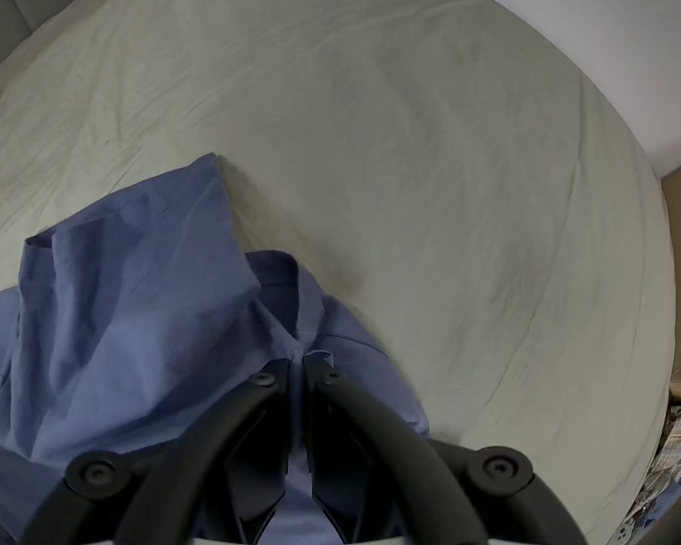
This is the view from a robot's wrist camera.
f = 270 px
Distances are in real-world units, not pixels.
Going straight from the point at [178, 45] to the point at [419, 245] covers 28.5 cm.
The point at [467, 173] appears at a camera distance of 19.6 cm.
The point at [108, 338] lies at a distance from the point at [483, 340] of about 22.2 cm.
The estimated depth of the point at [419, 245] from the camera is 17.1 cm.
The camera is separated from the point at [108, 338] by 10.2 cm.
